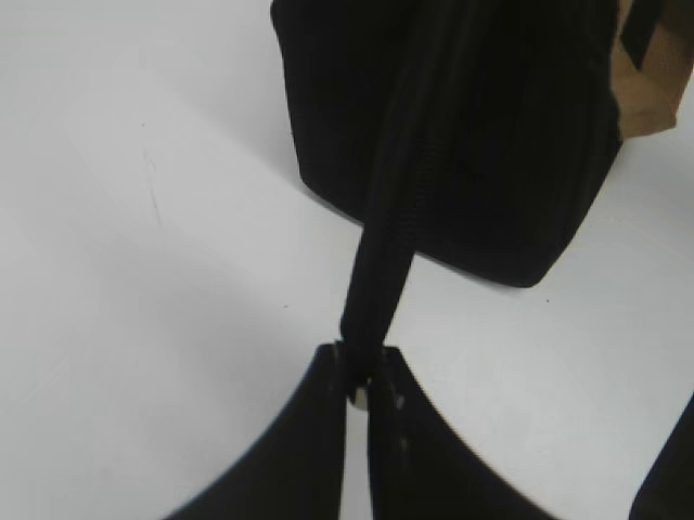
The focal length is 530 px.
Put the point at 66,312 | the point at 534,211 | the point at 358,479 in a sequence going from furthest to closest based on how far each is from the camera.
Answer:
the point at 66,312
the point at 358,479
the point at 534,211

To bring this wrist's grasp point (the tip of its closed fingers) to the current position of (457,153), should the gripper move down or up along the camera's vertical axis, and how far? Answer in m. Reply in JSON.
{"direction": "up", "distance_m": 0.069}

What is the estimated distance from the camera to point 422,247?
1.018 ft

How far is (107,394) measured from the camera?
32.8 cm

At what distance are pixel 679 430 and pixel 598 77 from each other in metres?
0.200

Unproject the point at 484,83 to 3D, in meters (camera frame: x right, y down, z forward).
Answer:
(0.049, -0.057, 0.191)

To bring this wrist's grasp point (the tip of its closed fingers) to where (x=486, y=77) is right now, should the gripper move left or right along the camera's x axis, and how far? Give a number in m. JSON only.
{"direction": "right", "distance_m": 0.047}

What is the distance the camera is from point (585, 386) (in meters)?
0.289

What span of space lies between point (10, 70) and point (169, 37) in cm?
13.2

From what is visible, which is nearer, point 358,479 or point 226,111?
point 358,479

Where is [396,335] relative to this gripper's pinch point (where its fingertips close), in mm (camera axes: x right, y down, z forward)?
(27, 23, 192)

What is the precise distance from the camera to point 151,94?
0.393 meters

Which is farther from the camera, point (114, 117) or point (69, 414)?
point (114, 117)

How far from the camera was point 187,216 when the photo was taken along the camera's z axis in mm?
358

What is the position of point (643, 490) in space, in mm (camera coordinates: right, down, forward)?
(149, 125, 270)

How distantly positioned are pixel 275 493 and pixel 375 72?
171 millimetres

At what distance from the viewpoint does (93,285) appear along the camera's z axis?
352 mm

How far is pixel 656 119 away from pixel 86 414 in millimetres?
352

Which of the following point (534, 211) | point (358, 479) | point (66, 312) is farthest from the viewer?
point (66, 312)

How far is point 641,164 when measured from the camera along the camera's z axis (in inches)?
12.62

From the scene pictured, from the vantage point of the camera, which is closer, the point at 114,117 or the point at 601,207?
the point at 601,207

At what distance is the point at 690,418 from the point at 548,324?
81 millimetres

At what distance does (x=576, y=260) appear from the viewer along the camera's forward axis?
0.310 metres

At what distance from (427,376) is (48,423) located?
232 mm

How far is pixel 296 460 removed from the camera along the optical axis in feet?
0.245

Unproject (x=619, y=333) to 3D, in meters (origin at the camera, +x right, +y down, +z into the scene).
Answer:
(0.149, 0.050, 0.294)

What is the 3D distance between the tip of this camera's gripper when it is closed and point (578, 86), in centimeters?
12.6
